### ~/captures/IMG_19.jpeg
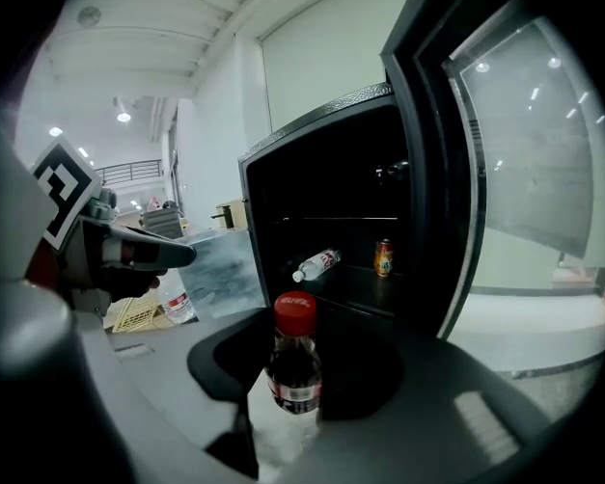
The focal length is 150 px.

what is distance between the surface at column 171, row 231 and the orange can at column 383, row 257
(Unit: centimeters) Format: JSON {"estimate_cm": 235.1}
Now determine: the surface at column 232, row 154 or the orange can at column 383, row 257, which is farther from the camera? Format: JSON {"estimate": "surface at column 232, row 154"}
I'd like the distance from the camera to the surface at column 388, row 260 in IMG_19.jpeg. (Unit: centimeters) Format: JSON {"estimate_cm": 39.1}
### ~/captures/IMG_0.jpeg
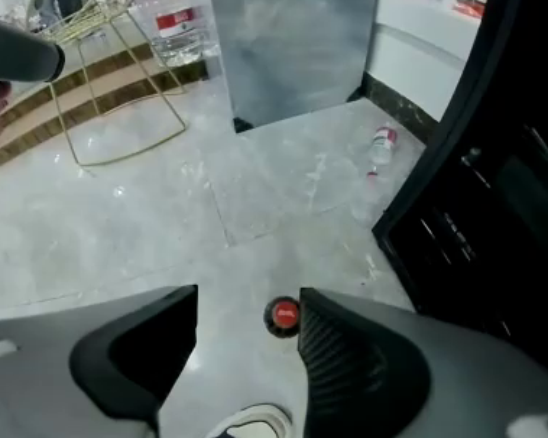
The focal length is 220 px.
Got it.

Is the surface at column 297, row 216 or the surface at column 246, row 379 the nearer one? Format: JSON {"estimate": "surface at column 246, row 379"}
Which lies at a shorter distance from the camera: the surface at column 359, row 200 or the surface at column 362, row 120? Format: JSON {"estimate": "surface at column 359, row 200"}
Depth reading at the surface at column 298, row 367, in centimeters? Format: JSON {"estimate_cm": 39.6}
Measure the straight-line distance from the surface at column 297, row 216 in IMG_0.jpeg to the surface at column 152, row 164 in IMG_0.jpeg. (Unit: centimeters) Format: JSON {"estimate_cm": 50.6}
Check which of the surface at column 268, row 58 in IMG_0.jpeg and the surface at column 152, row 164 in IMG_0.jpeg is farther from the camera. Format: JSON {"estimate": "surface at column 152, row 164 in IMG_0.jpeg"}
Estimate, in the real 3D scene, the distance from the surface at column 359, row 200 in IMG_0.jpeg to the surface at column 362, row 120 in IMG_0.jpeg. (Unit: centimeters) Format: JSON {"estimate_cm": 39.7}
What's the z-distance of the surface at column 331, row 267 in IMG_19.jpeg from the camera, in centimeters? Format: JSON {"estimate_cm": 54.7}
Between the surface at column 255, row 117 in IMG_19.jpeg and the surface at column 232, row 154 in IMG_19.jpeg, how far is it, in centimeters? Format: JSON {"estimate_cm": 31.0}
